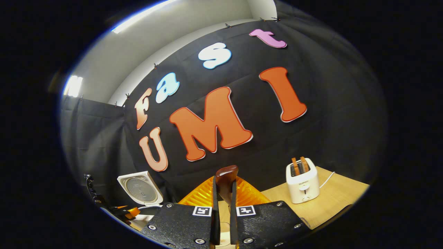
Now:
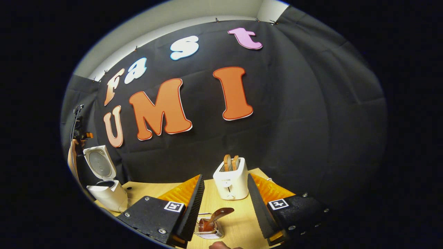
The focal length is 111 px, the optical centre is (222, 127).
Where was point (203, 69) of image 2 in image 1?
[247, 73]
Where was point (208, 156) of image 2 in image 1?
[271, 166]
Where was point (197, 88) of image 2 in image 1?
[247, 94]
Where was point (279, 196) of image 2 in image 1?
on the gripper
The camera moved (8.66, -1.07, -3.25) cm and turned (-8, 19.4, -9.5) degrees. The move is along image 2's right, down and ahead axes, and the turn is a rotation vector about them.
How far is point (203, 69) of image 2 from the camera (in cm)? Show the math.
In image 1: (247, 73)
Lens distortion: too large to triangulate
Depth: about 40.9 cm
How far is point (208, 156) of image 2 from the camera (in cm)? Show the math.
In image 1: (271, 166)
Lens distortion: too large to triangulate
Depth: about 45.8 cm
